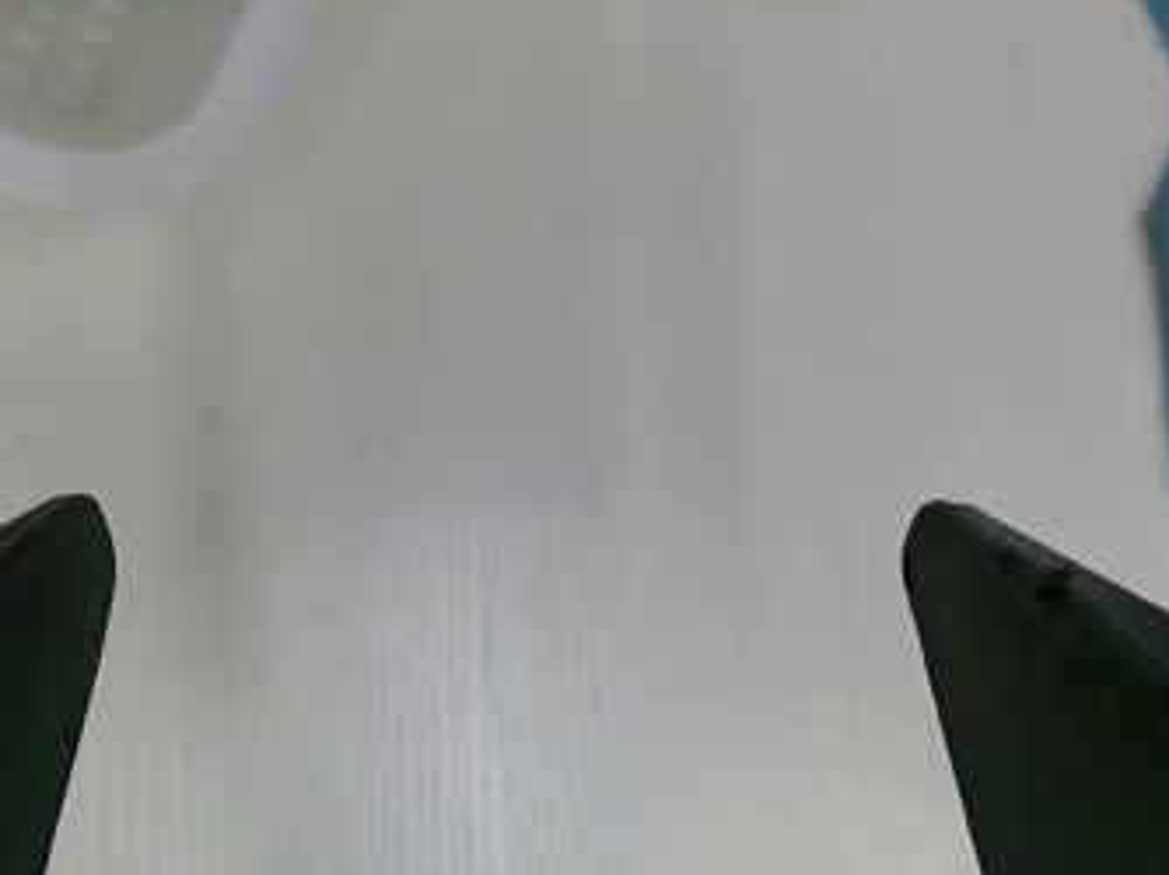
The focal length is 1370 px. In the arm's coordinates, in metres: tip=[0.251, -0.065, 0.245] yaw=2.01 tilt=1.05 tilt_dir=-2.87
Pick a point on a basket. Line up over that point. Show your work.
Basket: pixel (43, 85)
Spot straight below the gripper: (292, 567)
Offset right in the image ≈ -0.072 m
Offset up in the image ≈ 0.128 m
Image right, in the arm's axes = (cos(yaw), sin(yaw)) = (cos(2.01), sin(2.01)) = (-0.425, 0.905)
Image up, in the arm's axes = (-sin(yaw), cos(yaw)) = (-0.905, -0.425)
Move = offset right × image right + offset up × image up = -0.072 × (-0.425, 0.905) + 0.128 × (-0.905, -0.425) = (-0.085, -0.120) m
Goal = tip + move = (0.251, -0.065) + (-0.085, -0.120) = (0.166, -0.185) m
Length of the move = √((-0.085)² + (-0.120)²) = 0.147 m
Lined up already (within 0.02 m)? 0.147 ≥ 0.02, so no
